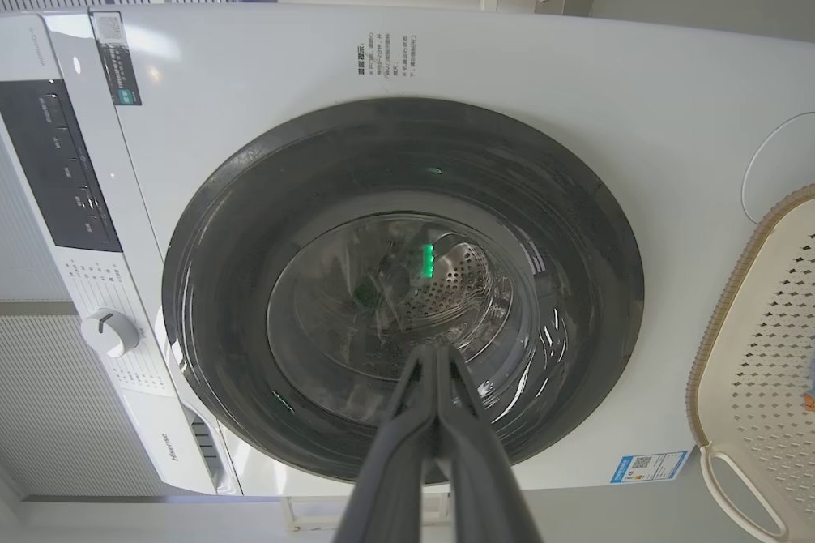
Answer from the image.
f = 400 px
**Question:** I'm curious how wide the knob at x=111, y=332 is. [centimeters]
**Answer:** roughly 5.0 centimeters

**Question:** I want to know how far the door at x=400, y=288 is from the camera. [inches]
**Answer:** roughly 17.7 inches

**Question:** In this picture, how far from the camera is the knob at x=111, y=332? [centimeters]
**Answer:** roughly 39.7 centimeters

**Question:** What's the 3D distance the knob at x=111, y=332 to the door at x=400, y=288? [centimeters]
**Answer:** roughly 29.8 centimeters

